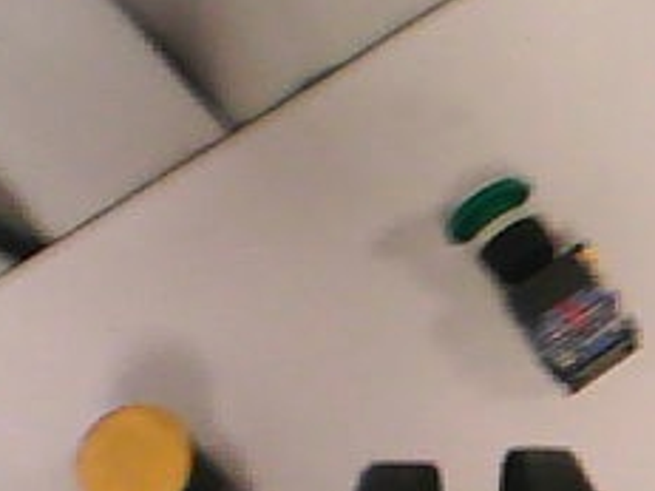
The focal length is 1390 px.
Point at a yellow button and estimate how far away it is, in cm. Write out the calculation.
Position in the image: (140, 447)
Endpoints: (77, 462), (191, 462)
Apparent size = 191 - 77 = 114 px
Physical size ~ 3.8 cm
Distance = focal length * physical size / apparent size = 1390 * 3.8 / 114 = 46.3 cm
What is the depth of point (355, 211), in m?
0.56
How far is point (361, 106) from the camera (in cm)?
57.6
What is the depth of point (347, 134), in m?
0.57
